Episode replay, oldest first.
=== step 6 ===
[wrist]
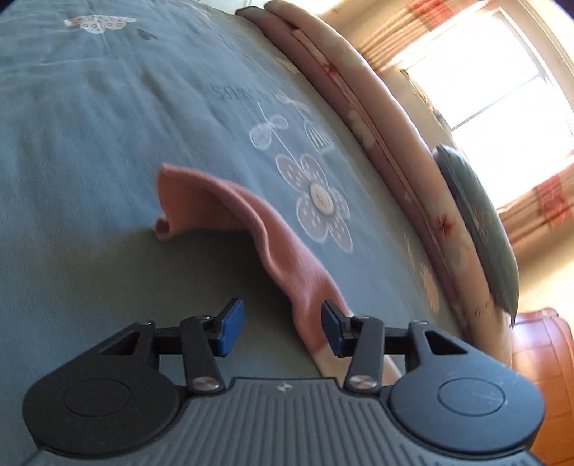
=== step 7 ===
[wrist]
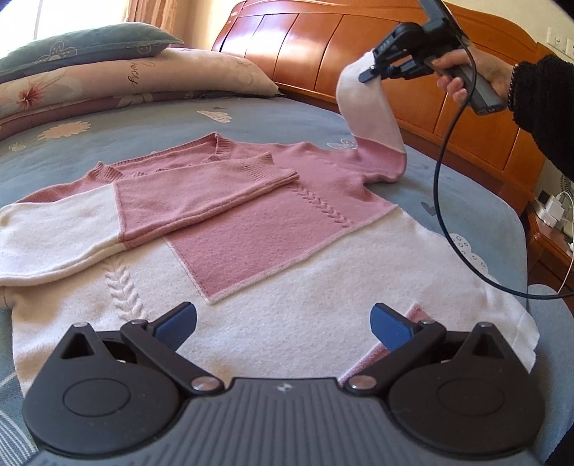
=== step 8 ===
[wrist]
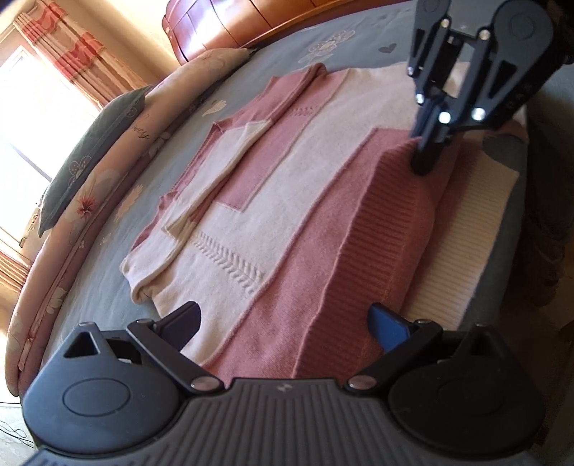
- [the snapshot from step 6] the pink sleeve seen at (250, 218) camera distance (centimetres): 18
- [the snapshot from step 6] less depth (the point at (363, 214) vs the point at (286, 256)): point at (286, 256)
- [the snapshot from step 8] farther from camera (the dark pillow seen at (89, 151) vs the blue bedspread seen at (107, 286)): dark pillow
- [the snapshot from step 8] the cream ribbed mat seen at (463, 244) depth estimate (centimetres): 15
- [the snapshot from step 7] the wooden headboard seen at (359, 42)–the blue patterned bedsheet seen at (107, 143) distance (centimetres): 93
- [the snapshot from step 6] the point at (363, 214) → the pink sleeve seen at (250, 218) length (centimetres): 37
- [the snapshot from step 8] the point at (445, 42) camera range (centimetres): 11
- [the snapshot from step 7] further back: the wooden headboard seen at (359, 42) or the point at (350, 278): wooden headboard seen at (359, 42)
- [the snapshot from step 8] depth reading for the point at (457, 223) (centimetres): 16
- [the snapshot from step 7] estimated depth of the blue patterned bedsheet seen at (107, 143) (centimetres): 39
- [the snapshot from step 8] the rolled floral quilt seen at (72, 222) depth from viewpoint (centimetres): 73
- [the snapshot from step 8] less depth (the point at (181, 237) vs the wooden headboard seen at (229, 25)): point at (181, 237)
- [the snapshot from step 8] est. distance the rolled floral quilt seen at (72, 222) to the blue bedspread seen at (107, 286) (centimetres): 49
